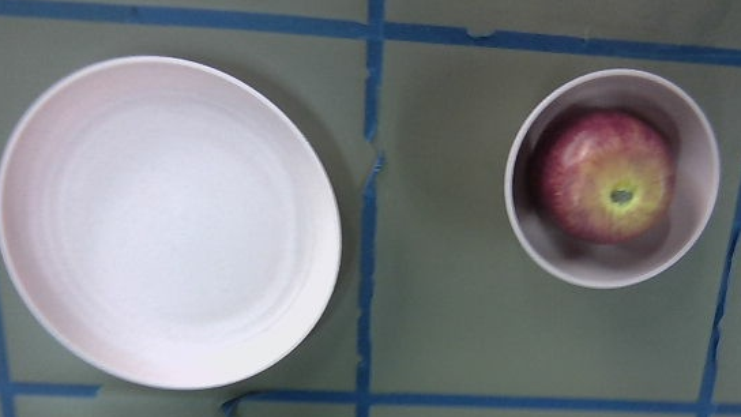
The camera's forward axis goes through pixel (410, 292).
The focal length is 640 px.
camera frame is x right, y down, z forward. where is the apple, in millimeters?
[102, -63, 335]
